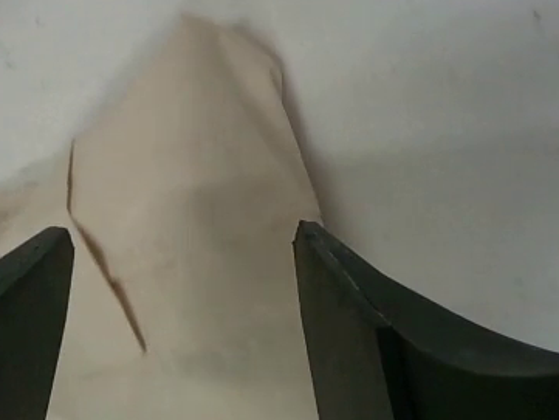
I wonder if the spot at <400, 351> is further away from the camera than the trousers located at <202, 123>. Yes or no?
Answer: No
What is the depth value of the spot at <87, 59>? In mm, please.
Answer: 280 mm
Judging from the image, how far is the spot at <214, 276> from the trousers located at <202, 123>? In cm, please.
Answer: 5.2 cm
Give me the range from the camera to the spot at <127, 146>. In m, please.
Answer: 0.214 m
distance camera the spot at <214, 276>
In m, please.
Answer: 0.207 m
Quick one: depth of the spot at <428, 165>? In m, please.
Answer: 0.198 m
